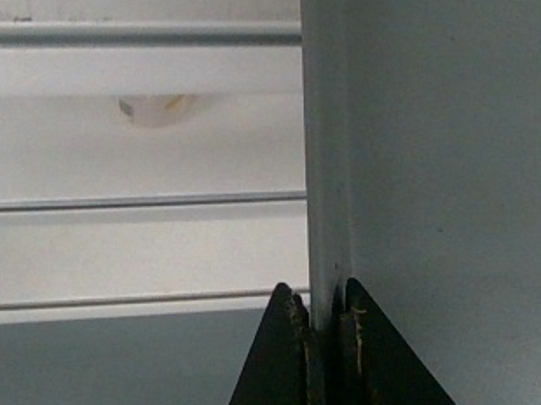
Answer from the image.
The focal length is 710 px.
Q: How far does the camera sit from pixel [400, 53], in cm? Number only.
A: 11.4
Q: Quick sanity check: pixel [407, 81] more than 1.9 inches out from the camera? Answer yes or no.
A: Yes.
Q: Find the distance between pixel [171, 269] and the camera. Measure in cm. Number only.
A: 78.3
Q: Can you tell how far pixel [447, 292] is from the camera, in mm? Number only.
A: 109
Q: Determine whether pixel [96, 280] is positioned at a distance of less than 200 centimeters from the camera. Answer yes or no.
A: Yes.
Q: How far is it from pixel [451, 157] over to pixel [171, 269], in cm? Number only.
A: 69.0
